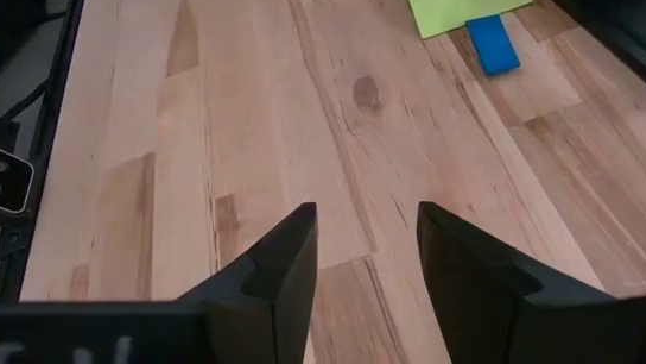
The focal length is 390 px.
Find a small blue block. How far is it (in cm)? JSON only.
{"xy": [499, 60], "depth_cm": 22.9}
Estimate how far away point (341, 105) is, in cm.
25.2
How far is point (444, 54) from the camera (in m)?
0.251
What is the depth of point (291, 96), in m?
0.267
